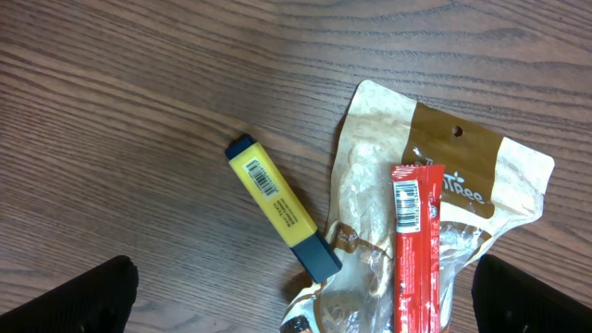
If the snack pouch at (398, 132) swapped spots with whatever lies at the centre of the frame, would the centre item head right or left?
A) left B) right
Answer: B)
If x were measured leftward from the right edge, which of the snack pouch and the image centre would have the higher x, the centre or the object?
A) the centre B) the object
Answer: A)
